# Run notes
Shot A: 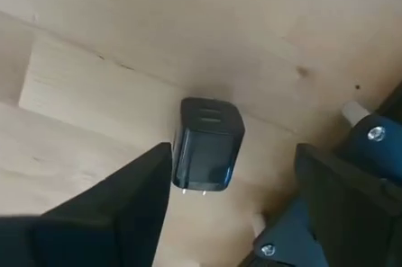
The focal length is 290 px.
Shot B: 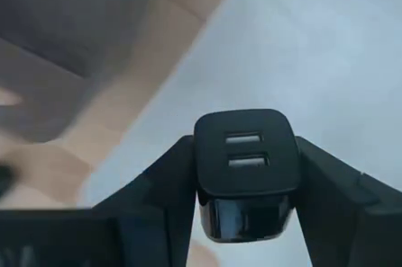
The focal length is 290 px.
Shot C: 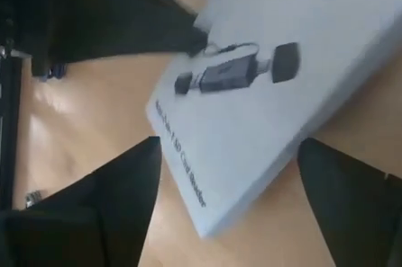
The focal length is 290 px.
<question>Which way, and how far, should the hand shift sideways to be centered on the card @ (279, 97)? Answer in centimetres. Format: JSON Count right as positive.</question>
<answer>{"right_cm": 1.9}</answer>
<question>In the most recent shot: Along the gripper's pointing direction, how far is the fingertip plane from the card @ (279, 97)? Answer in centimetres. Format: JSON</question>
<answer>{"estimate_cm": 1.5}</answer>
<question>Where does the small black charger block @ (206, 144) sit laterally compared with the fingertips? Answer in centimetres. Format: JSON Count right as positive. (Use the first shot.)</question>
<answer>{"right_cm": -1.0}</answer>
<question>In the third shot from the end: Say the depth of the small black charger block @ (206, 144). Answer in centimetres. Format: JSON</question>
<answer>{"estimate_cm": 12.8}</answer>
